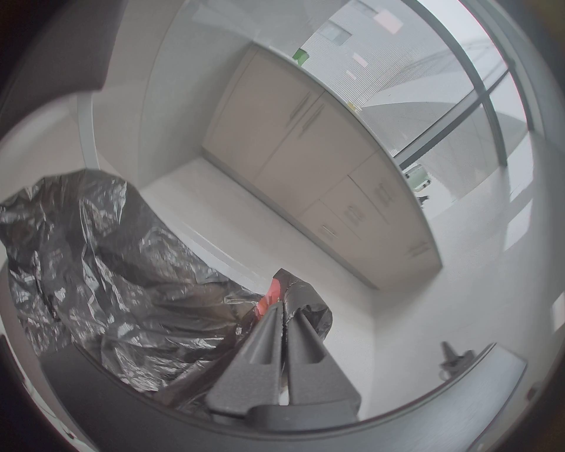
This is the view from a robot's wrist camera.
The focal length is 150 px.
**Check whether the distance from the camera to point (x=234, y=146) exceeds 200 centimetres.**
No.

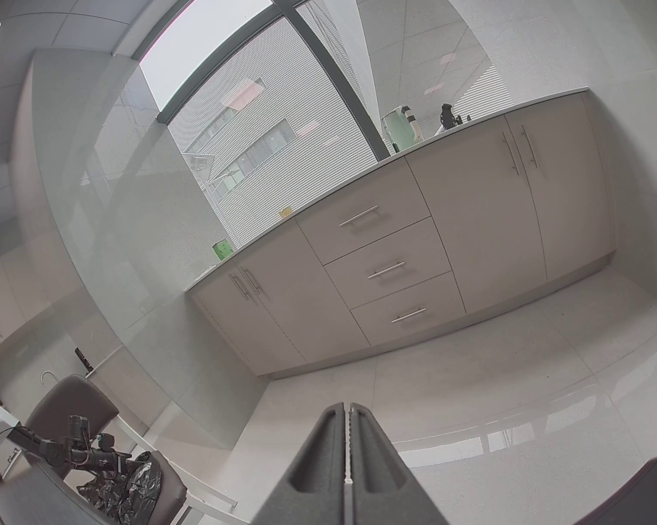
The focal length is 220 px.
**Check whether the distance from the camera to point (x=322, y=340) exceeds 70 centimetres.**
Yes.

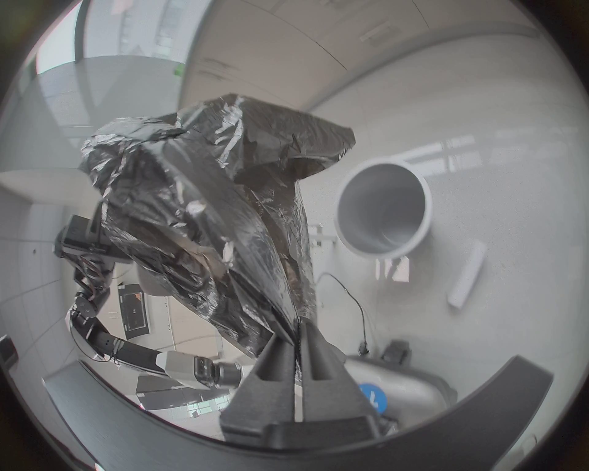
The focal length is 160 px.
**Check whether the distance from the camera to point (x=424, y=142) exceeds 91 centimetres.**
No.

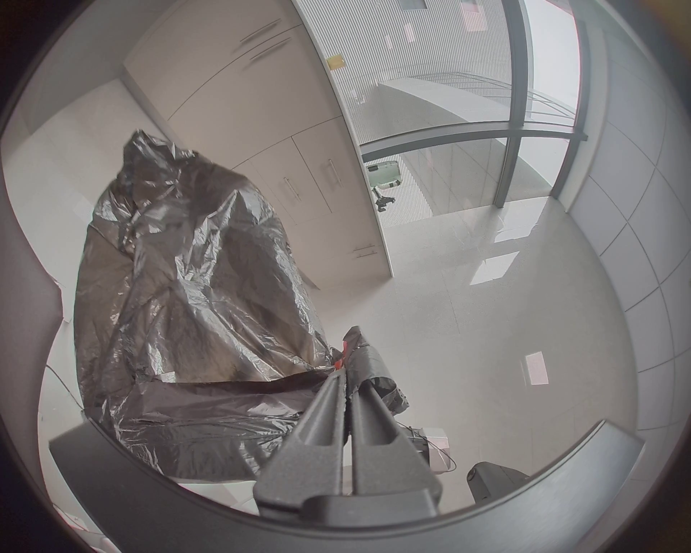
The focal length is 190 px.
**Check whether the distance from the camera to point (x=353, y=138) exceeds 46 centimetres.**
Yes.

